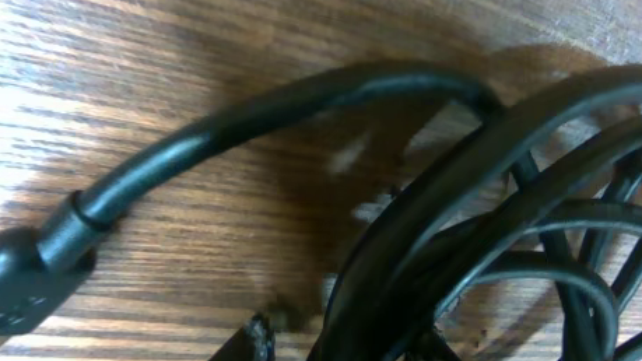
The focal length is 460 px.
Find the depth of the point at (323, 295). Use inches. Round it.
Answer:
4 in
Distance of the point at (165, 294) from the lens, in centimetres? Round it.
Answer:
9 cm
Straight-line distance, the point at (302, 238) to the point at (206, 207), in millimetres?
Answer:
21 mm
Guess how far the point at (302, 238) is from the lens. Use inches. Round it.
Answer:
4 in
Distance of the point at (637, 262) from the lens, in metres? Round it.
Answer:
0.11 m
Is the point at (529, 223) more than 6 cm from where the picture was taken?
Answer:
yes
